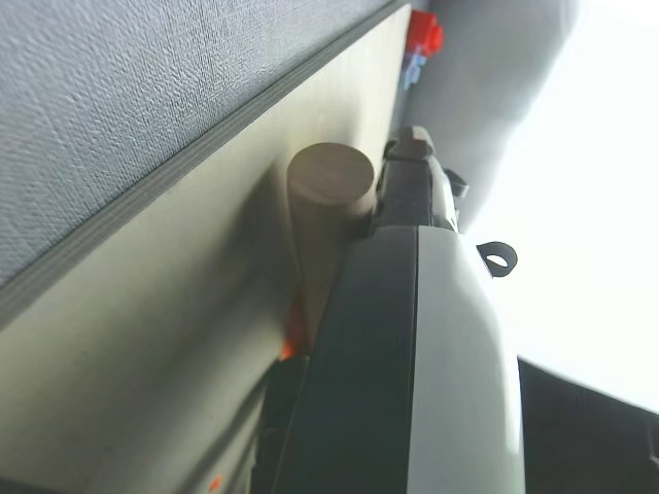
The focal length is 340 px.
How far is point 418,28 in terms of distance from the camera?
0.178 meters

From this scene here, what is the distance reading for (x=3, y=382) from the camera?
0.049 metres

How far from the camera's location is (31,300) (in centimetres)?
5.0

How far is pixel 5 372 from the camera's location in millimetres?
49

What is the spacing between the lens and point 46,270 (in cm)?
5.2
